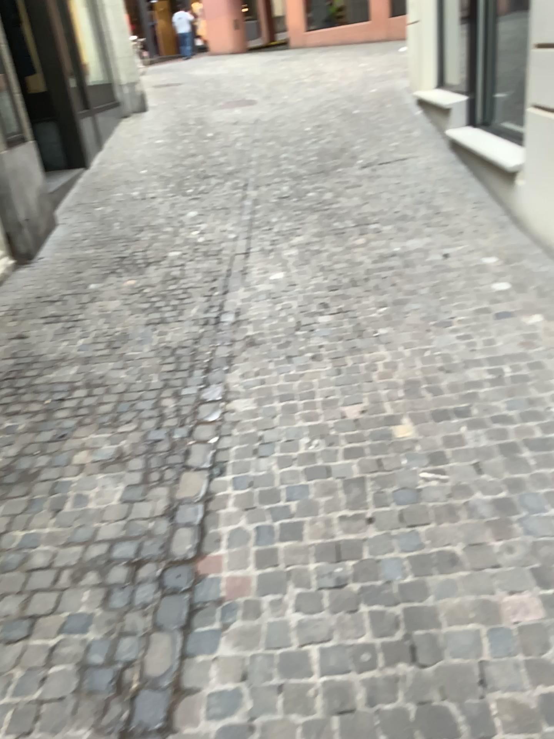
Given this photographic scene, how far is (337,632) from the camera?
1.78 metres

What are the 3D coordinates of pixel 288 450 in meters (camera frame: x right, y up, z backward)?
(0.06, -0.39, -2.63)

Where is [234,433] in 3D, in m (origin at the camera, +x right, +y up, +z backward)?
(-0.19, -0.33, -2.81)

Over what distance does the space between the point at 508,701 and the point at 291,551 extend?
2.65 feet

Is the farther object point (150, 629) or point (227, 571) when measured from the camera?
point (227, 571)

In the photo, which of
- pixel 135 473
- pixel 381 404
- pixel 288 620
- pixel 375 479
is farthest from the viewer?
pixel 381 404

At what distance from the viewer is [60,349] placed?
3.91 m

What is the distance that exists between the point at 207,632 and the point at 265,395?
1.39 m

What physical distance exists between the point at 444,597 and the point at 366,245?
350 centimetres

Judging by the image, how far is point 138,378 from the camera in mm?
3428

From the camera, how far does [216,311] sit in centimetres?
412

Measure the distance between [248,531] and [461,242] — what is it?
10.9 ft

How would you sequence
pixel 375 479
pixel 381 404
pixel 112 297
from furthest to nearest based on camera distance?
pixel 112 297, pixel 381 404, pixel 375 479

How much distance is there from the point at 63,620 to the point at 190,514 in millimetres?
579

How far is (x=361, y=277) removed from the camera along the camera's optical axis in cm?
430

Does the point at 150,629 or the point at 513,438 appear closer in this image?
the point at 150,629

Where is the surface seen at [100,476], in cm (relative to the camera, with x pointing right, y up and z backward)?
(-76, -50, -264)

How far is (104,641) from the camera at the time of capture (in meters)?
1.88

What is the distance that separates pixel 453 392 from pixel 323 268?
1.99 metres

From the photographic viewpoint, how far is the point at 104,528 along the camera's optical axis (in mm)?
2340

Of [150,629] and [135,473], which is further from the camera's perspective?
[135,473]

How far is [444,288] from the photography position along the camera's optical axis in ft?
12.8

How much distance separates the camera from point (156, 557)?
2.17 metres
